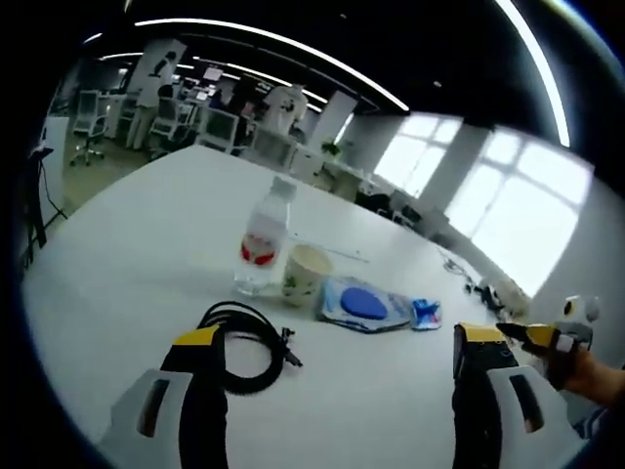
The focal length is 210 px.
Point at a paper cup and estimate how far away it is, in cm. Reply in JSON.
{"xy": [309, 266], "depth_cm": 28.5}
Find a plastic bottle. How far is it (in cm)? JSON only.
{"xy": [268, 225], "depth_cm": 23.4}
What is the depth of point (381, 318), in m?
0.381
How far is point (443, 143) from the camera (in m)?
2.918
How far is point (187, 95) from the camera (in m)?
1.966
